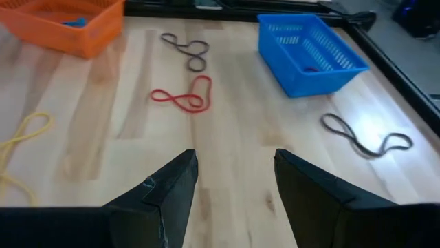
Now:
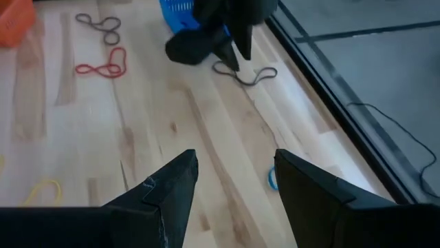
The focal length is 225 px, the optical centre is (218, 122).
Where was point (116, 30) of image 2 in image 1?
[203, 56]
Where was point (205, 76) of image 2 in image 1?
[311, 130]
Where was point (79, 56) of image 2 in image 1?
[157, 80]
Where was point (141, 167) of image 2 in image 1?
out of view
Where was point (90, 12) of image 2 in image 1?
[177, 32]
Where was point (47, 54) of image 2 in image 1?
[123, 71]
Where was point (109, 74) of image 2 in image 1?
[189, 107]
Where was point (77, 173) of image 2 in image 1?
out of view
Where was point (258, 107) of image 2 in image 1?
[392, 192]
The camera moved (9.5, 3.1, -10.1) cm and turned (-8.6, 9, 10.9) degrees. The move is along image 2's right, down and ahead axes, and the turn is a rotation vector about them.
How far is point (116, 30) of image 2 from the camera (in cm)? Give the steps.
Same point in image 1: (203, 56)
Lens distortion: small
Corrected for the turn = (203, 56) rotated by (8.6, -9, -10.9) degrees = (148, 23)
Shift in x = 148 − 116 = 32 px
Pixels from centre = 148 − 218 = -70 px
Depth = (focal length × move right − pixels from centre × move ahead) ÷ shift = (225 × 9.5 − (-70) × (-10.1)) ÷ 32 = (2137.5 − 707) ÷ 32 = 1430.5 ÷ 32 = 44.7 cm
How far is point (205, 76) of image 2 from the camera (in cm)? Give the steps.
Same point in image 1: (311, 130)
Lens distortion: small
Corrected for the turn = (311, 130) rotated by (8.6, -9, -10.9) degrees = (269, 83)
Shift in x = 269 − 205 = 64 px
Pixels from centre = 269 − 218 = 51 px
Depth = (focal length × move right − pixels from centre × move ahead) ÷ shift = (225 × 9.5 − 51 × (-10.1)) ÷ 64 = (2137.5 − (-515.1)) ÷ 64 = 2652.6 ÷ 64 = 41.4 cm
